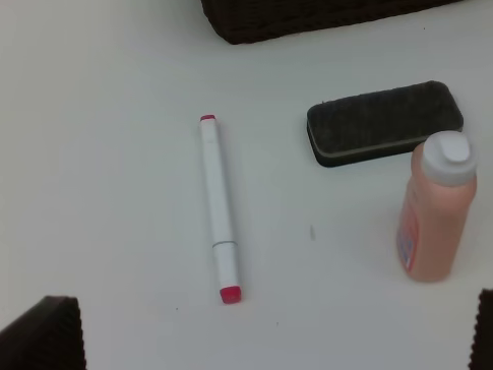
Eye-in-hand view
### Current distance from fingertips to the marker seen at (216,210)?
About 0.294 m

